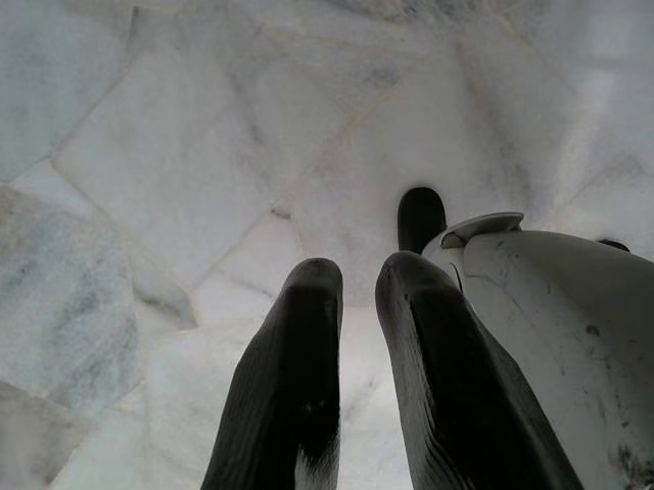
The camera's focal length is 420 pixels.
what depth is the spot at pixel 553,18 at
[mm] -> 622
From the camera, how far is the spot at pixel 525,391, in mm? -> 68
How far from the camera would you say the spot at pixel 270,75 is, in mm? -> 670
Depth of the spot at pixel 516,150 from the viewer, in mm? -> 640
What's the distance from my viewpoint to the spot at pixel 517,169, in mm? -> 641
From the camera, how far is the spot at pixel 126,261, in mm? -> 699
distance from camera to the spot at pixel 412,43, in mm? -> 643
